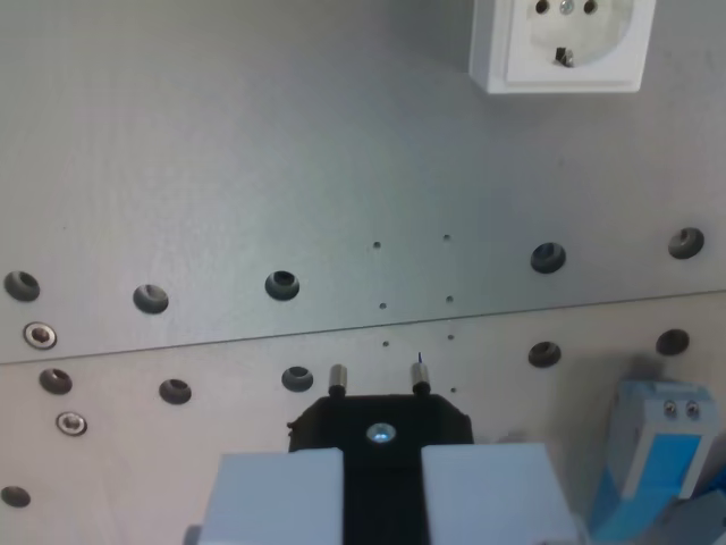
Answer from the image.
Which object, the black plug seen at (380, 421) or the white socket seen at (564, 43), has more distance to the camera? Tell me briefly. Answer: The white socket is the farther one.
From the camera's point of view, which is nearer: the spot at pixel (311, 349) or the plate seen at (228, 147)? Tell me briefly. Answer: That's the plate seen at (228, 147).
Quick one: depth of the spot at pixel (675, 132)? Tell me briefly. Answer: It's 33.0 centimetres away.
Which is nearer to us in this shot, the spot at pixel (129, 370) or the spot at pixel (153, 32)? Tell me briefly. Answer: the spot at pixel (153, 32)
